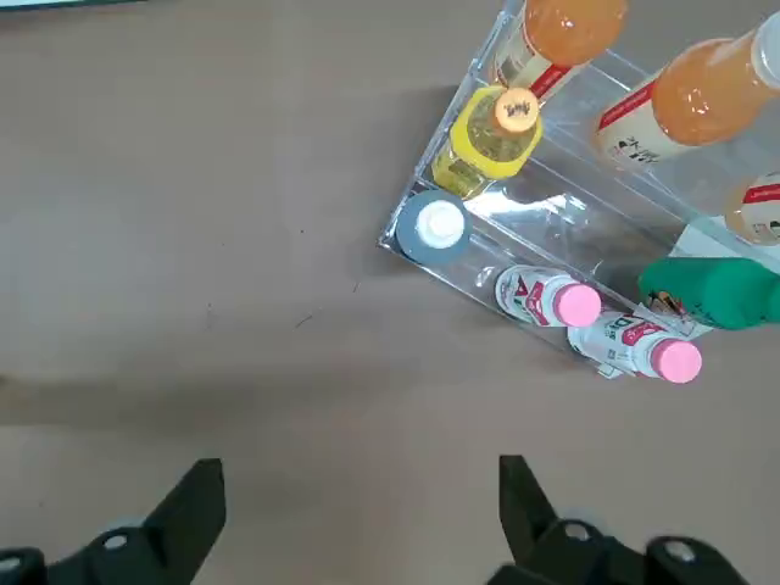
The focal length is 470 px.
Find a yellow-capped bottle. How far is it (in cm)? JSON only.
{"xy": [496, 131], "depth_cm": 30.9}
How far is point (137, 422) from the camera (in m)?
0.624
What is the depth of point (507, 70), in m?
0.362
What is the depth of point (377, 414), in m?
0.628
